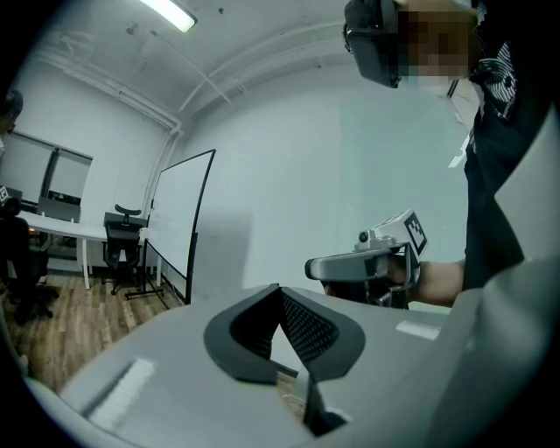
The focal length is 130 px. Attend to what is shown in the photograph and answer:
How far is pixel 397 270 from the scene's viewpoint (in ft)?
0.46

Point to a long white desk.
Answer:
[66, 228]

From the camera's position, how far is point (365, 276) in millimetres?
133

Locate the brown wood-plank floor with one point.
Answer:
(60, 325)

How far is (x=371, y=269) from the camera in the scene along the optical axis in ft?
0.44

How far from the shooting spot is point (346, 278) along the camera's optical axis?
136mm

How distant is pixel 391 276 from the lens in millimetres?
141

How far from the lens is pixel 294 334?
0.08 meters

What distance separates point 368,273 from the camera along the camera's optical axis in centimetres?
13.3

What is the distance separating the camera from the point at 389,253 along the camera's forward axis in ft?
0.46

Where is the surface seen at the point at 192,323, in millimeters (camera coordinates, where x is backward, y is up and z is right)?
(-52, -54, -46)
